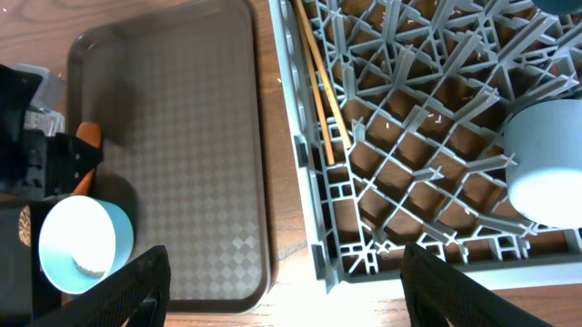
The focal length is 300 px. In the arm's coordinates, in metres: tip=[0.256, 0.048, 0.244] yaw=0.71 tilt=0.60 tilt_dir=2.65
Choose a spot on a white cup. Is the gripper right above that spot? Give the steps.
White cup: at (85, 240)
Going straight down, the gripper lands at: (342, 221)
Gap right in the picture ~ -0.346 m
Gap up in the picture ~ -0.036 m
Picture right, in the arm's axes = (cos(yaw), sin(yaw)) = (cos(0.71), sin(0.71)) = (0.758, 0.652)
Picture up, in the arm's axes = (-sin(yaw), cos(yaw)) = (-0.652, 0.758)
Move = gap right * picture right + gap up * picture up = -0.346 * (0.758, 0.652) + (-0.036) * (-0.652, 0.758) = (-0.239, -0.253) m
New position = tip + move = (0.256, 0.048) + (-0.239, -0.253) = (0.017, -0.205) m
Length of the move = sqrt((-0.239)**2 + (-0.253)**2) = 0.348 m
Lined up (within 0.02 m)? 0.348 >= 0.02, so no
